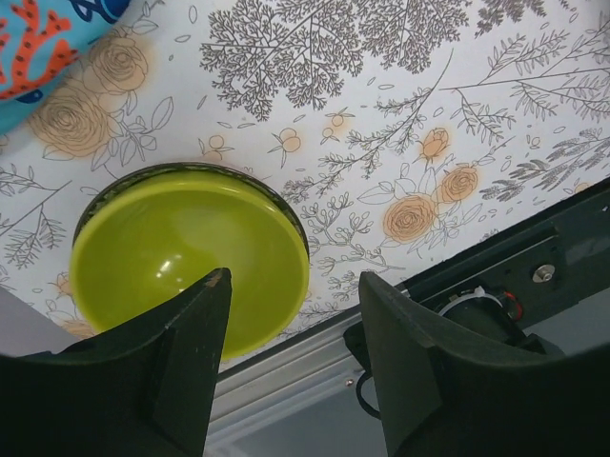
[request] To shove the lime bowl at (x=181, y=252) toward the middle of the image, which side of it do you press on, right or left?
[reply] left
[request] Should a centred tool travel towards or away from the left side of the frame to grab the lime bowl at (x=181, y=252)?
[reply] towards
